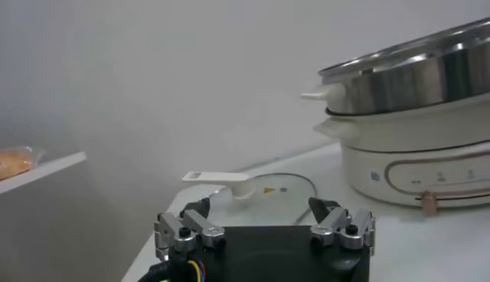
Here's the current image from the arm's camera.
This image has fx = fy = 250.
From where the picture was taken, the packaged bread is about 52 centimetres away.
